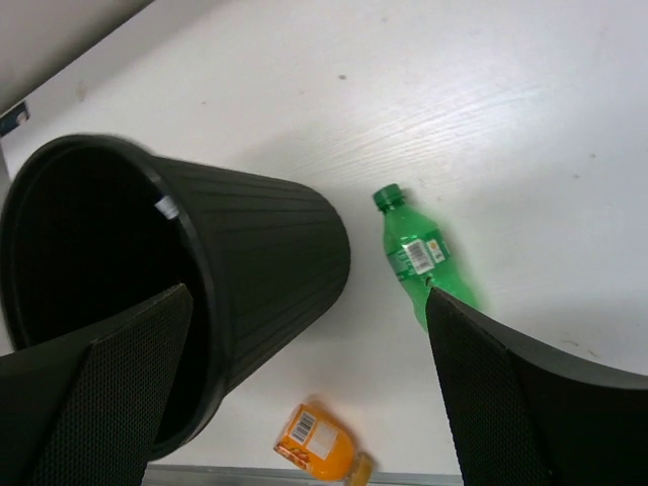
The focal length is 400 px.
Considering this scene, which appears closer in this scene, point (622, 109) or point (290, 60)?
point (622, 109)

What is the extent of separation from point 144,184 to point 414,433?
1.343ft

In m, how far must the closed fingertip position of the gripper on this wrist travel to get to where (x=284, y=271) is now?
0.160

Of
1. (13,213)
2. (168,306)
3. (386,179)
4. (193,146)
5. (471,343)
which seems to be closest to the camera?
(471,343)

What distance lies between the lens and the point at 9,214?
31.2 cm

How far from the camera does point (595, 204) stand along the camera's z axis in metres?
0.365

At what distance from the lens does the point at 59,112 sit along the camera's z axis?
67.9 cm

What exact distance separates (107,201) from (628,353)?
508mm

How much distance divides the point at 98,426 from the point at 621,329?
0.434 m

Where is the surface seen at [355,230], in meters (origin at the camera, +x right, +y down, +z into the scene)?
(0.038, -0.022, 0.473)

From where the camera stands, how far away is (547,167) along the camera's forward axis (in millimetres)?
378

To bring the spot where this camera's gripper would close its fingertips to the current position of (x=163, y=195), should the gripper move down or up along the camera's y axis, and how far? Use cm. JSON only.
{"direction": "up", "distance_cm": 4.8}

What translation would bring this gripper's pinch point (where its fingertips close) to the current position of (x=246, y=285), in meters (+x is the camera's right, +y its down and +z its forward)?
(-0.044, 0.007, 0.107)

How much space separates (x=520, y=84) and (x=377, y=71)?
0.148 meters

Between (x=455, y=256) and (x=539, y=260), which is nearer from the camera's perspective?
(x=539, y=260)

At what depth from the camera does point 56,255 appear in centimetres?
35.4

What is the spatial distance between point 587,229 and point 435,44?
238 millimetres

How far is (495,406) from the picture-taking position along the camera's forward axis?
8.9 centimetres

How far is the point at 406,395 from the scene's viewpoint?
0.472m

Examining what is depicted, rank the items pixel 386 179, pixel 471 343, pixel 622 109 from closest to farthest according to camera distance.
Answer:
pixel 471 343, pixel 622 109, pixel 386 179

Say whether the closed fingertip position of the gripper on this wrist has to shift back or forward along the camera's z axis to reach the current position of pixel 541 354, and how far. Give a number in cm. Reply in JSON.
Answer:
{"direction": "back", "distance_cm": 6.5}

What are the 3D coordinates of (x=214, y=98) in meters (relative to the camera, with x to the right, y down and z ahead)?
(-0.150, -0.204, 0.536)

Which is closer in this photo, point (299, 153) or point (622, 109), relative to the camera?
point (622, 109)

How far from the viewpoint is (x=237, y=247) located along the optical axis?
0.838ft

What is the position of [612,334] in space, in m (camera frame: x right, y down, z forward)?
(0.273, 0.081, 0.372)

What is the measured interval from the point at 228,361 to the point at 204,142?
39.9cm

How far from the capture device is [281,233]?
320 mm
